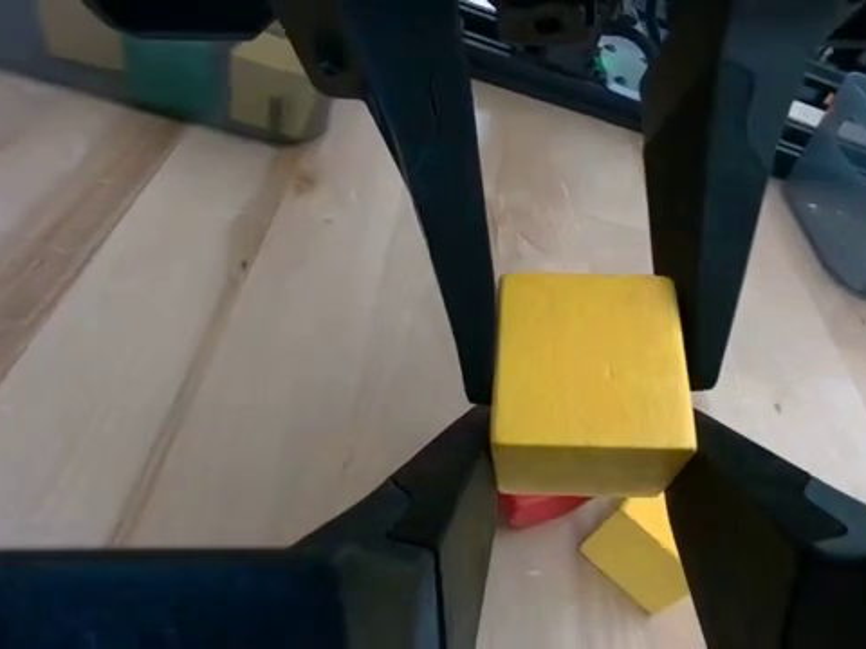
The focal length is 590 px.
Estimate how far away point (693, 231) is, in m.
0.097
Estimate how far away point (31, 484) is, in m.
0.144
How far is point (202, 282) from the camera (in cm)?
20.2
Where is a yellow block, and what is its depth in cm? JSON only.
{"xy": [594, 438], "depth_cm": 8.4}
